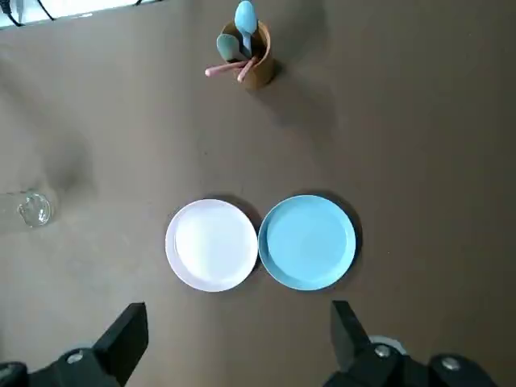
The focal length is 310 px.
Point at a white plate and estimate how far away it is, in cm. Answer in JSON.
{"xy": [212, 244], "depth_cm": 62.2}
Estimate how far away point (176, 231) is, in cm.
62.5
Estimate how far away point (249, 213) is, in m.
0.613
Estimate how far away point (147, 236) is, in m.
0.640
